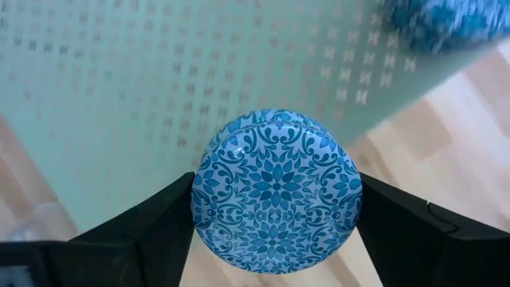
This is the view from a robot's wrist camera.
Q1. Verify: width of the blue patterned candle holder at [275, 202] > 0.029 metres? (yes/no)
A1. Yes

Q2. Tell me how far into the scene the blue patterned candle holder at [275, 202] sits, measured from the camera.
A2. Approximately 88 millimetres.

